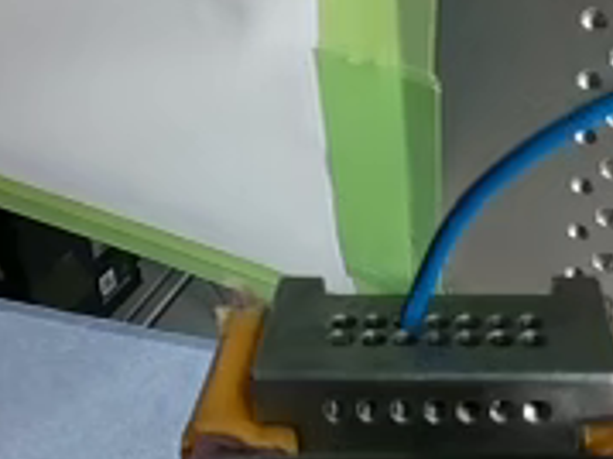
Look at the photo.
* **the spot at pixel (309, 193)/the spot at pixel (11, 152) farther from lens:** spot at pixel (11, 152)
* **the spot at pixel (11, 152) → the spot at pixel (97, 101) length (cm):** 9
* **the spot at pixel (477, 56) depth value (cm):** 30
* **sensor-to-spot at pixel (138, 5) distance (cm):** 37
